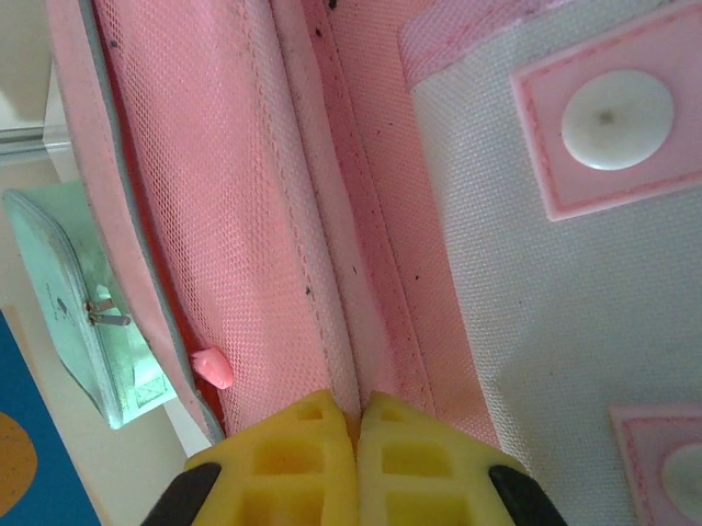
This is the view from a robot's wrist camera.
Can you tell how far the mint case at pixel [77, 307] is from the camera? Roughly 40.4 centimeters.
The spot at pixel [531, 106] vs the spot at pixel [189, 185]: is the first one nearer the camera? yes
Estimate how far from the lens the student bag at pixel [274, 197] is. I'd estimate 8.6 centimeters.
